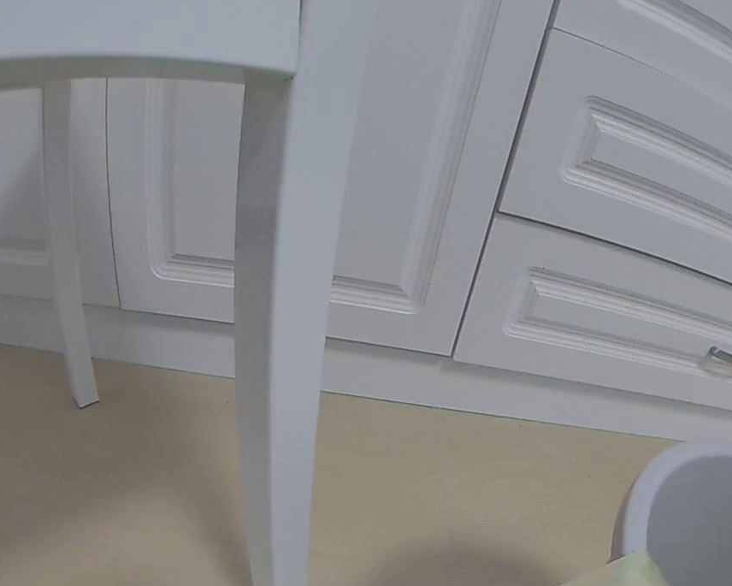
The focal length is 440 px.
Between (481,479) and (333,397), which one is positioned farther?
(333,397)

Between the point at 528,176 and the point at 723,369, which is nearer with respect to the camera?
the point at 528,176

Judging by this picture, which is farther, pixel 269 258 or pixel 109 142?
pixel 109 142

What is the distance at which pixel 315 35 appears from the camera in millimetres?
114

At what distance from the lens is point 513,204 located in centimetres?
43.8

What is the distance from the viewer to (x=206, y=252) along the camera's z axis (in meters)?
0.48

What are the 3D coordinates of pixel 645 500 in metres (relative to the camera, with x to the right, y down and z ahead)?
(0.105, 0.074, 0.133)

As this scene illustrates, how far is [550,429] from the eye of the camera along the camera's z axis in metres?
0.55

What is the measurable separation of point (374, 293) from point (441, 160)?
0.16 metres

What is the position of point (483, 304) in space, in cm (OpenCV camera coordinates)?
(13.0, 1.0, 48.7)

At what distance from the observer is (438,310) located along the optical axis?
494mm

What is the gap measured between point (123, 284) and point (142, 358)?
106 millimetres

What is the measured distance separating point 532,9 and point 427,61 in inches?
4.19

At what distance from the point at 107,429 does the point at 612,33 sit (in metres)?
0.65

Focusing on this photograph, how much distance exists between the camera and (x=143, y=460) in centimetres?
41.0

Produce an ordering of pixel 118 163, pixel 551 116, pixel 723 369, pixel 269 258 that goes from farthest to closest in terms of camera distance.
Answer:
pixel 723 369 > pixel 118 163 > pixel 551 116 > pixel 269 258

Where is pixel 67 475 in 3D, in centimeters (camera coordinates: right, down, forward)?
(-30.3, 16.2, 37.6)

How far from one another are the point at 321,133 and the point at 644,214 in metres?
0.43

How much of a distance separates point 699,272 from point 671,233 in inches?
2.80

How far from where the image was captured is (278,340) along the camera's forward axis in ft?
0.49

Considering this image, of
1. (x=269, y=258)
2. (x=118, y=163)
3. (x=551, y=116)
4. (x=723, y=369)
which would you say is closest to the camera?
(x=269, y=258)

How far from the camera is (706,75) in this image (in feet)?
1.19

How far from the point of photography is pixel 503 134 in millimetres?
413
